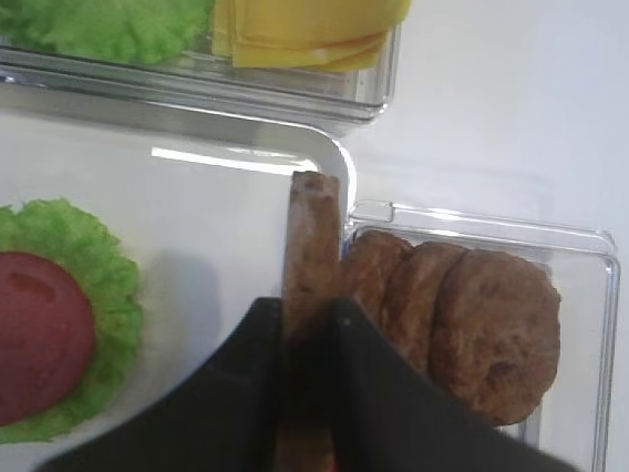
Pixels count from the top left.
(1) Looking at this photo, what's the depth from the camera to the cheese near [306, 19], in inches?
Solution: Relative to the camera, the cheese near [306, 19] sits at a depth of 10.4in.
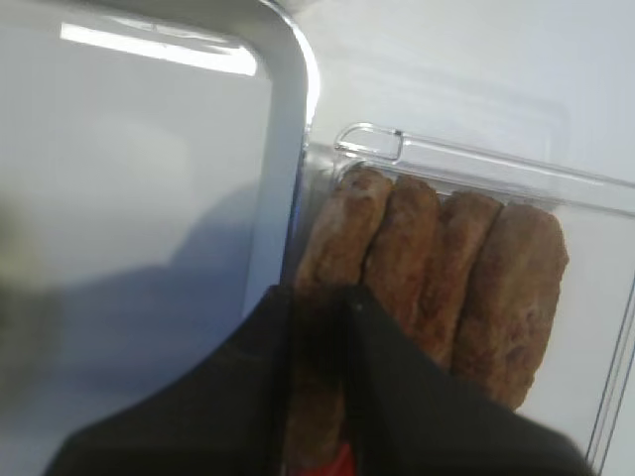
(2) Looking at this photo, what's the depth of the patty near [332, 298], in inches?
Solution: Relative to the camera, the patty near [332, 298] sits at a depth of 4.7in.
